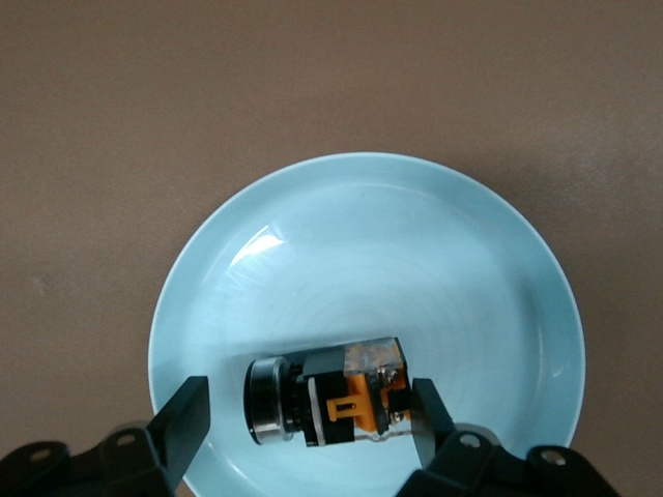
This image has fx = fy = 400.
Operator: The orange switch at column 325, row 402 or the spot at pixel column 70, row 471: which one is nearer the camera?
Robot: spot at pixel column 70, row 471
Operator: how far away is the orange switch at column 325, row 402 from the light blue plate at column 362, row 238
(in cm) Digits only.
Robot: 7.1
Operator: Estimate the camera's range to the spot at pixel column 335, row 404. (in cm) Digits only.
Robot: 15.0
